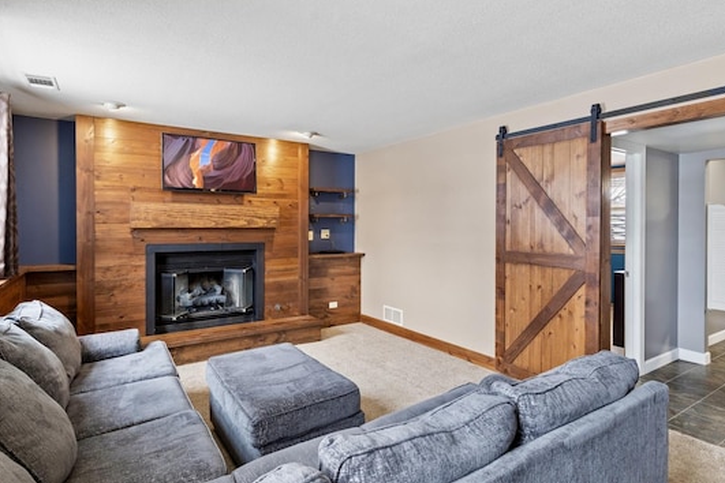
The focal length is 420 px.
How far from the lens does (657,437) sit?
1510 mm

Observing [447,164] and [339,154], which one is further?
[339,154]

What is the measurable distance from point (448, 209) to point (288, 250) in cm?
200

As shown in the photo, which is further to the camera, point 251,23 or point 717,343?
point 717,343

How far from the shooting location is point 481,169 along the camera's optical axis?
4.06 meters

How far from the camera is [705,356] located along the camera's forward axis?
159 inches

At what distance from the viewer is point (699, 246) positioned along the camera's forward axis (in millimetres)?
4129

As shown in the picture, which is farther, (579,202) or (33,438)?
(579,202)

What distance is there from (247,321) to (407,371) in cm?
210

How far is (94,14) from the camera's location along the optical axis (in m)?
2.13

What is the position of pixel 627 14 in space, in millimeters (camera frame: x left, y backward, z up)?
(-1289, -2095, 1102)

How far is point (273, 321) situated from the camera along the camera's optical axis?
15.6ft

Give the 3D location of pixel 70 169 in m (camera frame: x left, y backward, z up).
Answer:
(2.90, -4.21, 0.71)

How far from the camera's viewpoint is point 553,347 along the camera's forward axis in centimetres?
340

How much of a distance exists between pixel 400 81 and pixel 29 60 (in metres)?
2.40

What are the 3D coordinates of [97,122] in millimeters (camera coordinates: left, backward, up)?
(2532, -4079, 1136)

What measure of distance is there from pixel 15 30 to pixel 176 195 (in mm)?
2255

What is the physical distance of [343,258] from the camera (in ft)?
18.8

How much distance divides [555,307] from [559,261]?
0.38 meters

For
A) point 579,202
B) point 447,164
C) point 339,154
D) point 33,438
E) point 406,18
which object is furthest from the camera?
point 339,154

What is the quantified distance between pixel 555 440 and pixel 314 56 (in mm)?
2380

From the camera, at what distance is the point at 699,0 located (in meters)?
1.97

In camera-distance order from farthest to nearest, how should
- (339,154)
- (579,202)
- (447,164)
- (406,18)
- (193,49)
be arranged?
(339,154) > (447,164) > (579,202) > (193,49) > (406,18)
